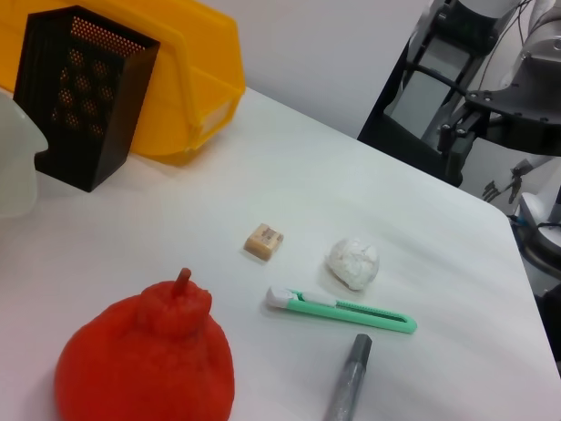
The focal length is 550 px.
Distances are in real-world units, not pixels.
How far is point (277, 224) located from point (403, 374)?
0.171 m

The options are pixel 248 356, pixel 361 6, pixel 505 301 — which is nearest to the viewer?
pixel 248 356

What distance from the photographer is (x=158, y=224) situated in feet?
1.376

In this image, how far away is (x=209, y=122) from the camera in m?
0.503

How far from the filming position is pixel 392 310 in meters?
0.449

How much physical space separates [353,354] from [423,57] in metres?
2.220

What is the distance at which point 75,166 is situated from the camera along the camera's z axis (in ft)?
1.345

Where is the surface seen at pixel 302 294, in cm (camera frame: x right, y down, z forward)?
(1.6, 6.0, 39.4)

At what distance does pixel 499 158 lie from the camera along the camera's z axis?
254.1cm

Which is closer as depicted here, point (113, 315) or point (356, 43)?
point (113, 315)

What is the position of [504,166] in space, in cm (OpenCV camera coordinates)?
(100.8, -19.9, 253.6)

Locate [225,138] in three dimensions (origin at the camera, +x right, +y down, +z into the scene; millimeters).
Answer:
(-61, -80, 610)

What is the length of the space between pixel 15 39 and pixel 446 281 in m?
0.441

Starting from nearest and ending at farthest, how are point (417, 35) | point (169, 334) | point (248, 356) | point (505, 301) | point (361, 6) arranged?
point (169, 334) < point (248, 356) < point (505, 301) < point (361, 6) < point (417, 35)

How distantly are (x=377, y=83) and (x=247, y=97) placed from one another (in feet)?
0.636

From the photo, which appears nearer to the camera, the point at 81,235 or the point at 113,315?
the point at 113,315

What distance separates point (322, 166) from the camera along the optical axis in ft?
2.140

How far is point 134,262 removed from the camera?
1.218 ft

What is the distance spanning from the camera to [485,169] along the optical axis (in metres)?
2.580

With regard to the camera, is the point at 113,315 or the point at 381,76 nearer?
the point at 113,315

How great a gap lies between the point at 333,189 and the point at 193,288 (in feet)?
1.186

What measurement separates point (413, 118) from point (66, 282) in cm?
227.8

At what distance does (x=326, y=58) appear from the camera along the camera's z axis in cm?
80.2
